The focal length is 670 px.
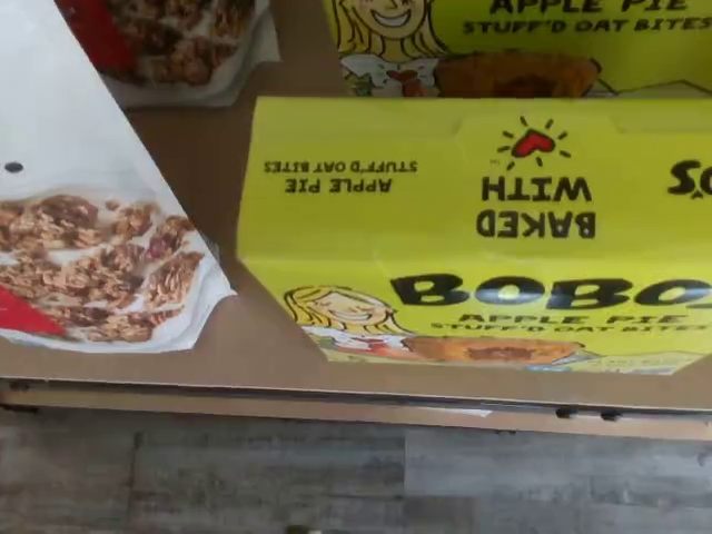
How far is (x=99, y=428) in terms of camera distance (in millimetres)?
1082

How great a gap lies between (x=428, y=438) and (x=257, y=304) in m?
0.734

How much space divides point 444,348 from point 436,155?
0.103 meters

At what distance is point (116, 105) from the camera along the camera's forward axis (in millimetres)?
185

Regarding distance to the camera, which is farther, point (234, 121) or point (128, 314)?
point (234, 121)

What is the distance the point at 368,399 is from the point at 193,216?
0.432 ft

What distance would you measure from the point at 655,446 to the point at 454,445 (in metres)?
0.287

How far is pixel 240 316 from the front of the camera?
13.06 inches

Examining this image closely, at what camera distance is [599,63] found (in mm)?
263

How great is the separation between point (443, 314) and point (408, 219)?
0.047 metres

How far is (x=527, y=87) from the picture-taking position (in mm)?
280

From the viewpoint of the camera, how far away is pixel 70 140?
191mm

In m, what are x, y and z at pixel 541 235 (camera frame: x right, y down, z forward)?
(0.044, -0.011, 0.166)

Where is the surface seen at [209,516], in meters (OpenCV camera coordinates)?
(-0.237, 0.361, 1.027)

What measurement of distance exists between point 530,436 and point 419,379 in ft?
2.429

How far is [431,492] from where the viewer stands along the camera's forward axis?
0.995 m

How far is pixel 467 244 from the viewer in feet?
0.552

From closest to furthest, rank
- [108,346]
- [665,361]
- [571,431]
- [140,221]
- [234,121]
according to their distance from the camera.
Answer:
[140,221] → [665,361] → [108,346] → [234,121] → [571,431]

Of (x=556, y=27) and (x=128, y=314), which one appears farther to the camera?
(x=128, y=314)

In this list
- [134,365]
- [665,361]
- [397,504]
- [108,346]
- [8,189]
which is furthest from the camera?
[397,504]

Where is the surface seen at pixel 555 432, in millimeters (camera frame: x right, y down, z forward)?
(263, 211, 931)

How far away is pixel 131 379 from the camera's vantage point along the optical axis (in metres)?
0.332

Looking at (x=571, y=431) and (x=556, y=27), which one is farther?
(x=571, y=431)
